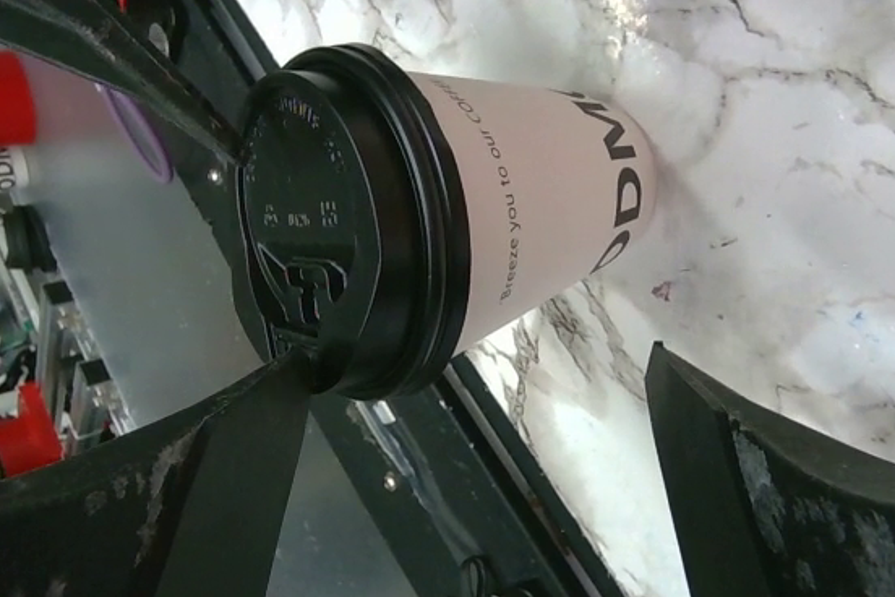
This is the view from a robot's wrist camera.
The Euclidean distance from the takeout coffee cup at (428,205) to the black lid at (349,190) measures 1.7 cm.
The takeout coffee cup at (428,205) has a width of 10.3 cm.
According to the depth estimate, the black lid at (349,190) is 13.4 cm from the camera.
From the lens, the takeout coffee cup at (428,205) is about 13.4 cm away.
